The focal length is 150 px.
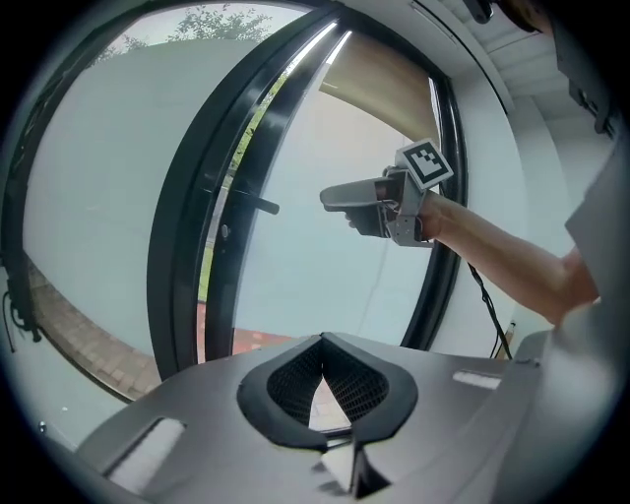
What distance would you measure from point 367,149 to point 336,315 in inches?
22.26

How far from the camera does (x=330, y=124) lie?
1.287 ft

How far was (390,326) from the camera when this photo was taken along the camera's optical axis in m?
0.50

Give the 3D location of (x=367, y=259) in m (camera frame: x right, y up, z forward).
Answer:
(0.160, -0.017, 0.455)

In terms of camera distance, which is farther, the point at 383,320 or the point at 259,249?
the point at 383,320

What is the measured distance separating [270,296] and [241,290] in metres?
0.08

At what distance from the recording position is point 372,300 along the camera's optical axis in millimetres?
472

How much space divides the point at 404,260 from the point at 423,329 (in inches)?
13.05

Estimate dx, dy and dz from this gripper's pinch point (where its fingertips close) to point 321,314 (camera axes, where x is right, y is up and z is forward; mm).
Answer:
(4, -130, 319)

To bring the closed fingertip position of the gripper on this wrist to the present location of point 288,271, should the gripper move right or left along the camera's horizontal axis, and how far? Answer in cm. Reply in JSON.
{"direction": "left", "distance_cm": 8.5}

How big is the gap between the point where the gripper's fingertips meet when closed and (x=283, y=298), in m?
0.31

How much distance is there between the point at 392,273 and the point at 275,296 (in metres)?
0.39

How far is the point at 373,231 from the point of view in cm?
23.1

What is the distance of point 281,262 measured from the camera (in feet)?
1.27

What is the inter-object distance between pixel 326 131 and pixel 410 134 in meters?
0.41

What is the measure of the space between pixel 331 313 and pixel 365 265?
0.18 m

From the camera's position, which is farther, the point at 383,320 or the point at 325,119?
the point at 383,320

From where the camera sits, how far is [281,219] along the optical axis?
377 millimetres

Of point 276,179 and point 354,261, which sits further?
point 354,261

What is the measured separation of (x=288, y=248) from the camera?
0.39m

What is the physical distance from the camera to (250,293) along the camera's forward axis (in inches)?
14.43

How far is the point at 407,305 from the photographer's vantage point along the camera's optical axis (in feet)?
1.69

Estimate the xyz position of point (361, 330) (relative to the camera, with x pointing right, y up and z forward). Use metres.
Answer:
(0.155, -0.267, 0.472)

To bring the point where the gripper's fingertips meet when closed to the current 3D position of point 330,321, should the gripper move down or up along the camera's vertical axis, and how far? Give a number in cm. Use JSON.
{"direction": "down", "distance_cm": 15.8}

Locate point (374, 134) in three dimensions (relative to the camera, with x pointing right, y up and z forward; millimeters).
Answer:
(210, 439, 436)
